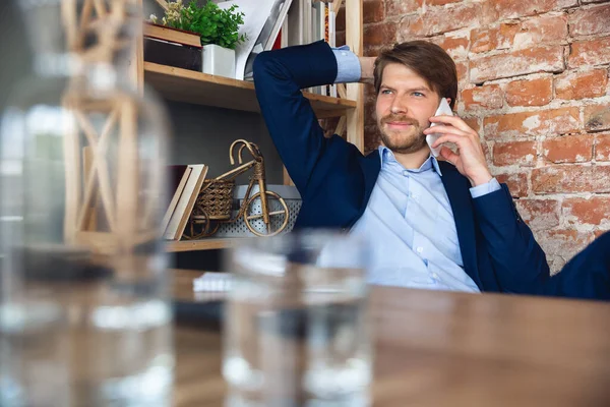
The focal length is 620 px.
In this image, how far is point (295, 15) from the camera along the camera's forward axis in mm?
2156

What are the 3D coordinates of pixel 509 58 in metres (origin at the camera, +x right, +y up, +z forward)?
(0.71, 0.50, 2.14)

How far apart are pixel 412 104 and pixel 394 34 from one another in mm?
586

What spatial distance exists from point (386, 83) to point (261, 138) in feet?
2.19

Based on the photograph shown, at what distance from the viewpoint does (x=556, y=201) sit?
6.68ft

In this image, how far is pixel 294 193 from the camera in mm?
2119

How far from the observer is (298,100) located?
1.88 metres

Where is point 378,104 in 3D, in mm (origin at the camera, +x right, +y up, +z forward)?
(241, 324, 2025)

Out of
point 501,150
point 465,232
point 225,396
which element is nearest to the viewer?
point 225,396

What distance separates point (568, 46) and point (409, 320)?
5.82 feet

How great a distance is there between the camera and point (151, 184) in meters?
0.29

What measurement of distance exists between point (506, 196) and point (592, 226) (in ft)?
1.40

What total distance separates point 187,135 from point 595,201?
4.52ft

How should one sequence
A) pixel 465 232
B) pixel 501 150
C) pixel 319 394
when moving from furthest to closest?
pixel 501 150, pixel 465 232, pixel 319 394

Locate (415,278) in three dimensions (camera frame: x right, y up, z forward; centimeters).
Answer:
(30, -21, 170)

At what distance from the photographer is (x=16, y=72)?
1.53 meters

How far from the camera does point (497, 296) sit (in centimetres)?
70

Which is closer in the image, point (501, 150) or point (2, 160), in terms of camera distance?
point (2, 160)

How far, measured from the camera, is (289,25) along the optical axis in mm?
2182

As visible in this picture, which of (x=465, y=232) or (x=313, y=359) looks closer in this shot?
(x=313, y=359)

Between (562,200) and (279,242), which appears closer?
(279,242)

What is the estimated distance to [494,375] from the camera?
36 centimetres

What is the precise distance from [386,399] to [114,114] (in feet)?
0.63
